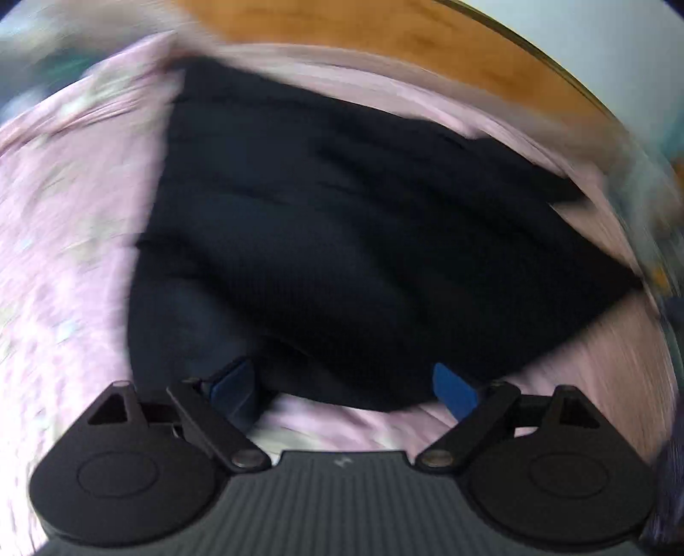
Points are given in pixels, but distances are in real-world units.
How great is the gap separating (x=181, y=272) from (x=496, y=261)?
33.7 centimetres

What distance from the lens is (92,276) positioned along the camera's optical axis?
210 millimetres

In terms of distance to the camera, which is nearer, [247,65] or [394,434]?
[394,434]

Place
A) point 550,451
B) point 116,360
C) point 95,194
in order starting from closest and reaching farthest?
point 550,451 → point 116,360 → point 95,194

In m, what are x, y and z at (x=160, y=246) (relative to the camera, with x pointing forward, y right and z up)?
(0.243, -0.163, 0.035)

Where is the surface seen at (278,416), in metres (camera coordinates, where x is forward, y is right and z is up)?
(0.210, -0.048, -0.093)

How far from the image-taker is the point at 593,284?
0.41 m

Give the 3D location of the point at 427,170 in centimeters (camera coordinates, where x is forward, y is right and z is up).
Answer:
(37.1, 10.3, 14.7)

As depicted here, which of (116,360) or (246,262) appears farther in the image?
(246,262)

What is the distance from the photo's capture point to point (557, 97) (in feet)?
1.80

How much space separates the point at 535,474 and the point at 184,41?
626mm

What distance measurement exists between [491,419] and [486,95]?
72.4cm

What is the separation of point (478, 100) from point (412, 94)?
6.68 inches

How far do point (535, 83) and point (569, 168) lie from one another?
0.911ft

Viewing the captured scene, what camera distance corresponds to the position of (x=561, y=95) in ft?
1.77

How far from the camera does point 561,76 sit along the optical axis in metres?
0.49

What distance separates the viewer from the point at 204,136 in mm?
317

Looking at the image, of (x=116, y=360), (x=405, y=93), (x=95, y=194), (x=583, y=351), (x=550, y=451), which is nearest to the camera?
(x=550, y=451)

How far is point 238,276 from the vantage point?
0.25m

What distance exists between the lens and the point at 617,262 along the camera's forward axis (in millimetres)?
501

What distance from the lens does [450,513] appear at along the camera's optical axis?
0.04 metres

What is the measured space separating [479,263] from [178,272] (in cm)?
30.7

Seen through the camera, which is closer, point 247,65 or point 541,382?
point 541,382
